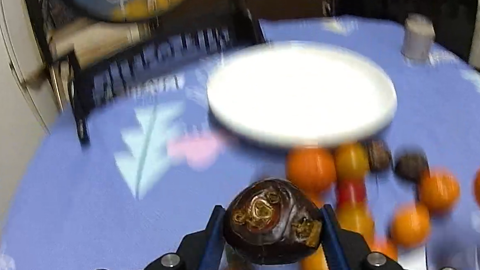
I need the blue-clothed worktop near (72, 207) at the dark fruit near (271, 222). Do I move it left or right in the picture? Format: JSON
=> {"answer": "right"}
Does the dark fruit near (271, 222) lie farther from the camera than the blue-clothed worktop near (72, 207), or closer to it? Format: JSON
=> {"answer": "closer"}
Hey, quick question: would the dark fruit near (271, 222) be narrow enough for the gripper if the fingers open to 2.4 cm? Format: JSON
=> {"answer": false}
